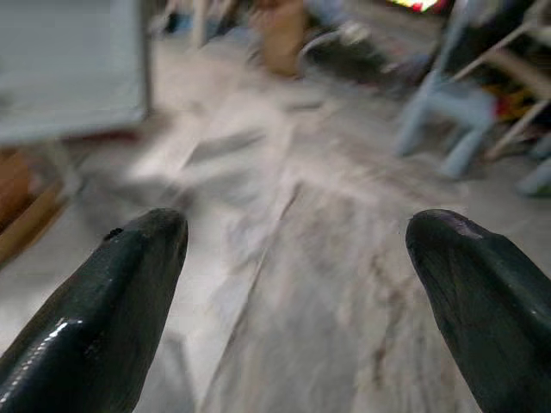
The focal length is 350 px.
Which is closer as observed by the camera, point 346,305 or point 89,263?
point 89,263

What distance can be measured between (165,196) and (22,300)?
432mm

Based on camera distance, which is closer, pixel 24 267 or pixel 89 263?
pixel 89 263

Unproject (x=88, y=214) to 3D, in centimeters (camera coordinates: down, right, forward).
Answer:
(3.0, -51.4, 94.8)

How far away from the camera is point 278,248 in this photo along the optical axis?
1.041 meters

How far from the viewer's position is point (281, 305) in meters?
0.927

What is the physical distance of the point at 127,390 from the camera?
71 mm

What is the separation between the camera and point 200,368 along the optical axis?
2.591 ft

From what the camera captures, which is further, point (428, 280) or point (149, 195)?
point (149, 195)

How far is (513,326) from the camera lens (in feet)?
0.201

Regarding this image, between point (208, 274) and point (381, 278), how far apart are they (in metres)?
0.521

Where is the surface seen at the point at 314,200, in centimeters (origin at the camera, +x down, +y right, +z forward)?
(-1.2, 12.8, 122.0)

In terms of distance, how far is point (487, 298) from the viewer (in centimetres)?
6.7

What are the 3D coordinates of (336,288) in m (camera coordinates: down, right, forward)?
(0.244, 0.167, 1.004)

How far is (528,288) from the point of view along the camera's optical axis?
0.061 meters

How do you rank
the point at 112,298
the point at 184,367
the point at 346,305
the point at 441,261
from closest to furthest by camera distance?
the point at 112,298, the point at 441,261, the point at 184,367, the point at 346,305

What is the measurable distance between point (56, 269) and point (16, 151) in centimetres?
29.2

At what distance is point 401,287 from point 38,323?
3.670 feet

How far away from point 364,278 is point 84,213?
815 millimetres

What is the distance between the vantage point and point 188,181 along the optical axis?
3.686 feet

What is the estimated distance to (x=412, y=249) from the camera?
10.1 cm

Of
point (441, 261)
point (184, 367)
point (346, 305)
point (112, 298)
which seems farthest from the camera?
point (346, 305)

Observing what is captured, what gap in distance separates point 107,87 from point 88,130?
10.9 centimetres
